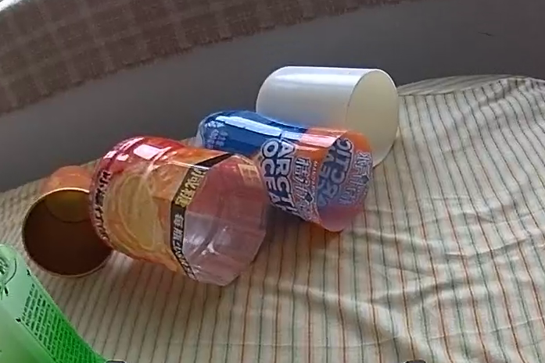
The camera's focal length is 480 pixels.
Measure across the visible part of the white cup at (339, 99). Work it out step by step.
True span ≈ 10.6 cm
Edge pixels: (274, 71), (397, 125)
Span in the image = √((397 − 274)² + (125 − 71)²) = 134 px
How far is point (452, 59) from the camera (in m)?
0.520
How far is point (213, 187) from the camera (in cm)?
27.0
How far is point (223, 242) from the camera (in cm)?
29.1
